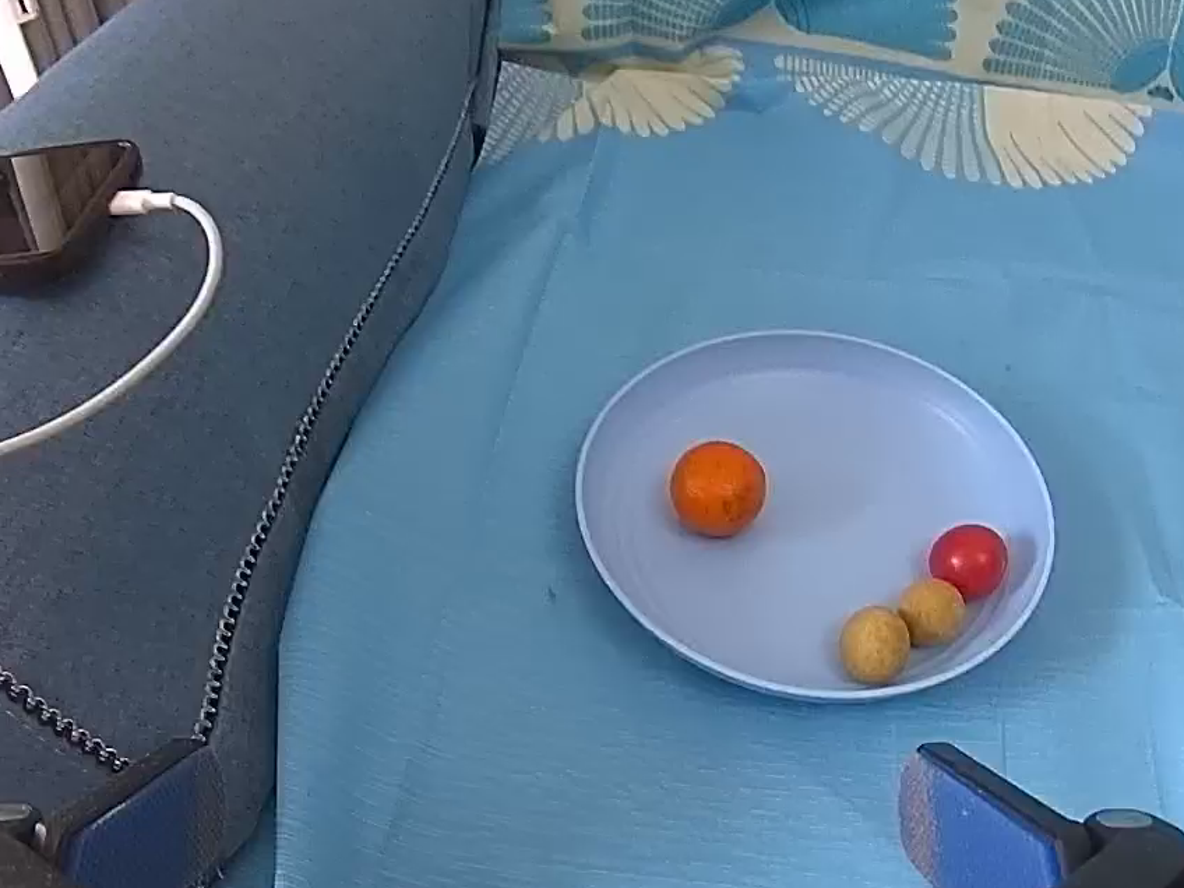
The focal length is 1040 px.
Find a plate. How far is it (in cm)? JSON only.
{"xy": [880, 453], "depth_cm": 44.5}
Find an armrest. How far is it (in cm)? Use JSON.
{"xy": [66, 610], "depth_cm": 28.2}
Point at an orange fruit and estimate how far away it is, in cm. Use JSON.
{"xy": [718, 483], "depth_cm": 40.7}
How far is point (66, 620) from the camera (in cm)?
28.2
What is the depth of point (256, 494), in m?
0.392
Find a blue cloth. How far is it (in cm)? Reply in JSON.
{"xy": [531, 824], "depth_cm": 34.6}
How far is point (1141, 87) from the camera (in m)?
0.633
